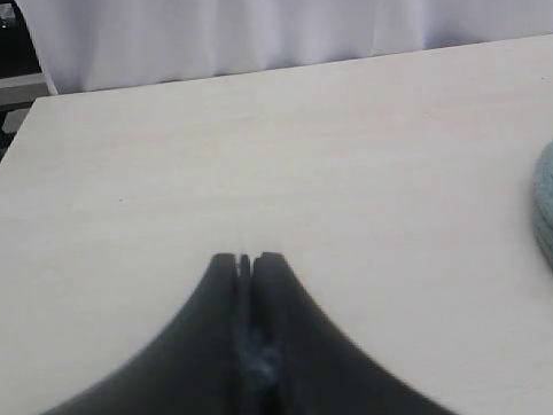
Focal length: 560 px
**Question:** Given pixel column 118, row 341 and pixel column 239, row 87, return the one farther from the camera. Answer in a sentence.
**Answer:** I'd go with pixel column 239, row 87.

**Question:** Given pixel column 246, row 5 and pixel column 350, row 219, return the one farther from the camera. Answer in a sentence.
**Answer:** I'd go with pixel column 246, row 5.

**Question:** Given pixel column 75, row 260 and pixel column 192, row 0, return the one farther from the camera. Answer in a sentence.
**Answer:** I'd go with pixel column 192, row 0.

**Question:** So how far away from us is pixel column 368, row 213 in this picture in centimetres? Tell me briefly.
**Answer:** Roughly 44.0 cm from the viewpoint.

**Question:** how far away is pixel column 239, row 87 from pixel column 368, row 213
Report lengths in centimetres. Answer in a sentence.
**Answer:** It comes to 27.6 cm.

